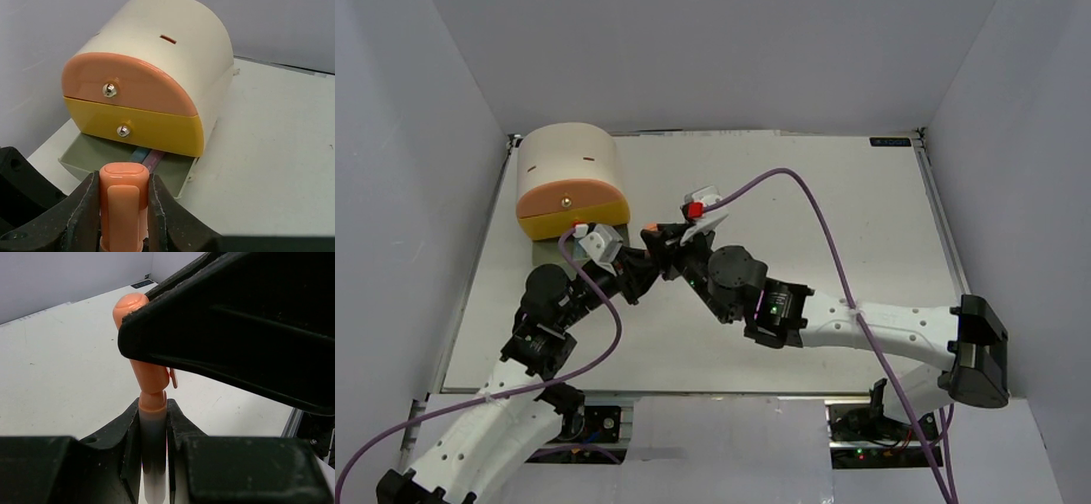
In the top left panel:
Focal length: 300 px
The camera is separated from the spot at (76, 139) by 50.0 centimetres.
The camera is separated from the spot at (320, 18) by 61.5 centimetres.
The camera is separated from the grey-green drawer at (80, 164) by 49.4 centimetres.
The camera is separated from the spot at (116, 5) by 76.0 centimetres.
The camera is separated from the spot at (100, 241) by 14.5 centimetres.
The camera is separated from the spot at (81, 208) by 9.5 centimetres.
